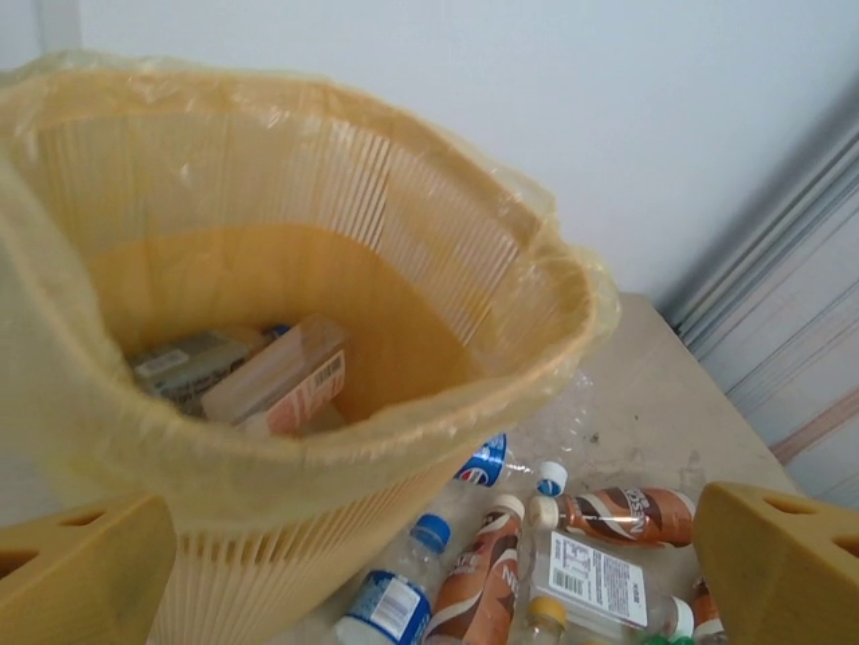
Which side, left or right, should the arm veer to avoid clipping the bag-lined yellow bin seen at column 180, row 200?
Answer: Right.
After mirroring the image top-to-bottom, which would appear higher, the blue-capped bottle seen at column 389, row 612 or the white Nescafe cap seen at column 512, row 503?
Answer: The blue-capped bottle.
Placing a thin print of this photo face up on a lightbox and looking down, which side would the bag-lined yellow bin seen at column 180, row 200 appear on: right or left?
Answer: Left.
